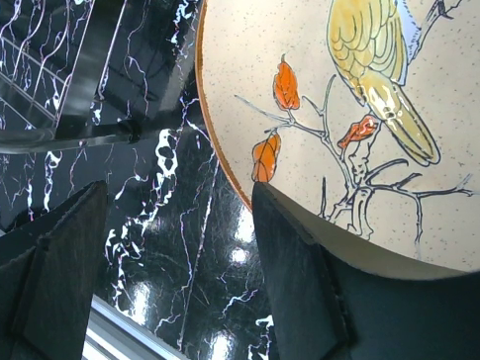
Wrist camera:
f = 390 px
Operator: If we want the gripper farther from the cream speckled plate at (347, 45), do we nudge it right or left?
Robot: Left.
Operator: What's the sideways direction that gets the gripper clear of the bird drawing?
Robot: Left.
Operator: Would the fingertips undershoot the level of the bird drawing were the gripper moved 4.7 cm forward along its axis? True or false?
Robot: True.
